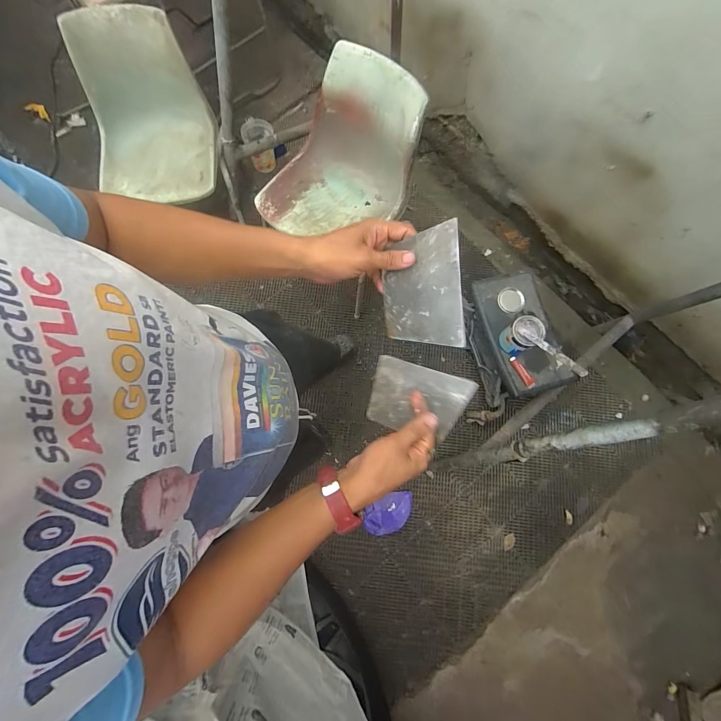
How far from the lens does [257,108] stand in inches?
69.68

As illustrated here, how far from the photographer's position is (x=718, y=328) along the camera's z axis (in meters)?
1.254

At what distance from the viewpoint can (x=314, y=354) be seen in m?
1.001

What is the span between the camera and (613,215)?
1256mm

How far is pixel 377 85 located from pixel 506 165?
2.755 feet

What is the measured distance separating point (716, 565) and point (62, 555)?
6.723 feet

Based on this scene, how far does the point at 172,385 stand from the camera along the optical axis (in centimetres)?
27.4

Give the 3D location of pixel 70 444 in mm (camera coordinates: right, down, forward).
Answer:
(-170, 49, 195)

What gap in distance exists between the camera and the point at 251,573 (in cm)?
34.4

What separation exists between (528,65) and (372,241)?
1329mm

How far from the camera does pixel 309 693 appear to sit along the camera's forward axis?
2.289 feet

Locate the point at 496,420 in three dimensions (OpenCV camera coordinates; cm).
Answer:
(59.0, 25.8, 141.5)

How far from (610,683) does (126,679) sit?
171.9 centimetres

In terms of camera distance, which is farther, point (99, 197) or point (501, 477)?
point (501, 477)

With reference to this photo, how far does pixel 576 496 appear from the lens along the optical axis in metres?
1.329

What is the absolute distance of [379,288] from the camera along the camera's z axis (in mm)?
432

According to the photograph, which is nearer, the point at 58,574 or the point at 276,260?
the point at 58,574

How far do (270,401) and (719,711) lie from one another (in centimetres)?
191.5

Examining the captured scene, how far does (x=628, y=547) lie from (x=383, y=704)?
1.124 meters

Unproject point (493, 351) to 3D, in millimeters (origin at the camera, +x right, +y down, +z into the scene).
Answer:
(486, -33, 1190)

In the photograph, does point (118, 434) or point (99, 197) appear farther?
point (99, 197)

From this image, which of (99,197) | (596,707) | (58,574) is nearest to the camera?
(58,574)

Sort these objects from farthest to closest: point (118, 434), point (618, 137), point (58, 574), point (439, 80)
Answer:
point (439, 80)
point (618, 137)
point (118, 434)
point (58, 574)
